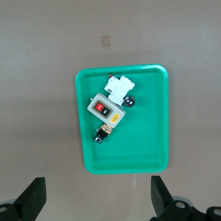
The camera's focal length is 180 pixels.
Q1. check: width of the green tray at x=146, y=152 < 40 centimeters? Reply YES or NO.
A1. YES.

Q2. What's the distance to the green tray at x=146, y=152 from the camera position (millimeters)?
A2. 575 millimeters.

